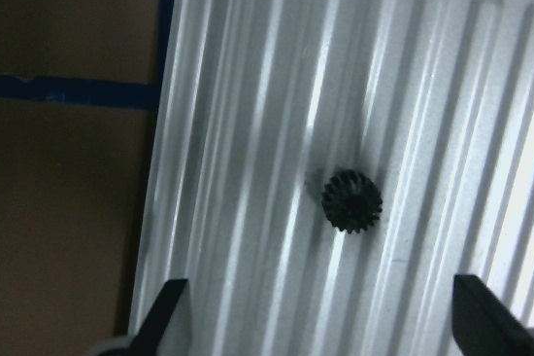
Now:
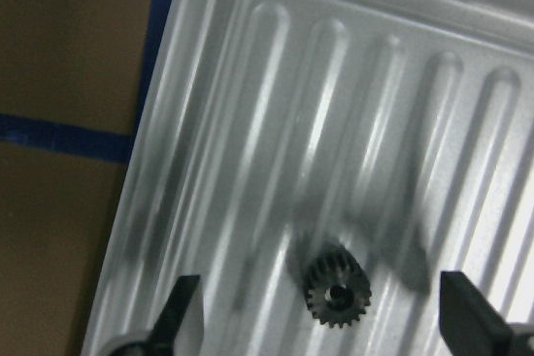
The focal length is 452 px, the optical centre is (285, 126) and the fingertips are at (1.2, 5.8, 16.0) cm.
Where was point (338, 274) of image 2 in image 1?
[352, 187]
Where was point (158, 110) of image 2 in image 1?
[179, 57]
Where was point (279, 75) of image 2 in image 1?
[283, 16]
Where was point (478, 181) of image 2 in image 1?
[471, 95]
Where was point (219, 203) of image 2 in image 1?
[241, 136]
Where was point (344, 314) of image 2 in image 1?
[359, 221]
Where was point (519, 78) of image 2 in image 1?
out of view
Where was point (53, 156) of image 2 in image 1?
[90, 110]
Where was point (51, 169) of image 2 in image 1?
[90, 122]
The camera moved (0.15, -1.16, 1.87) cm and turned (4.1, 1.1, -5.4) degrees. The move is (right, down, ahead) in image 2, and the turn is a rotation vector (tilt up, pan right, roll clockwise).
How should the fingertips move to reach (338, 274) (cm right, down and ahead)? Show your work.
In image 1: (352, 187)
Lens distortion: small
With the camera's turn undone = (352, 187) rotated by (-4.1, -1.1, 5.4) degrees = (336, 226)
Disparity in y = 226 - 274 = -48 px
Pixels from centre = 226 - 126 = 100 px
Depth = (focal length * move down - pixels from centre * move ahead) / disparity = (452 * (-1.16) - 100 * 1.87) / (-48) = (-524.32 - 187) / (-48) = -711.32 / (-48) = 14.8 cm
Right of the camera = (x - centre x) * depth / focal length = (338 - 285) * 14.8 / 452 = 1.7 cm
Down from the camera = (y - centre y) * depth / focal length = (274 - 126) * 14.8 / 452 = 4.8 cm
From the fingertips = (right, down, depth) - fingertips = (1.7, 4.8, 14.8) - (1.2, 5.8, 16.0) = (0.5, -1.0, -1.2) cm
Between the fingers? maybe
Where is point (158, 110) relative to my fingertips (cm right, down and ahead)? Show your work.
In image 1: (179, 57)
Lens distortion: small
With the camera's turn undone = (179, 57) rotated by (-4.1, -1.1, 5.4) degrees = (176, 80)
Disparity in y = 80 - 110 = -30 px
Pixels from centre = 80 - 126 = -46 px
Depth = (focal length * move down - pixels from centre * move ahead) / disparity = (452 * (-1.16) - (-46) * 1.87) / (-30) = (-524.32 - (-86.02)) / (-30) = -438.3 / (-30) = 14.6 cm
Right of the camera = (x - centre x) * depth / focal length = (158 - 285) * 14.6 / 452 = -4.1 cm
Down from the camera = (y - centre y) * depth / focal length = (110 - 126) * 14.6 / 452 = -0.5 cm
From the fingertips = (right, down, depth) - fingertips = (-4.1, -0.5, 14.6) - (1.2, 5.8, 16.0) = (-5.3, -6.3, -1.4) cm
Between the fingers? no
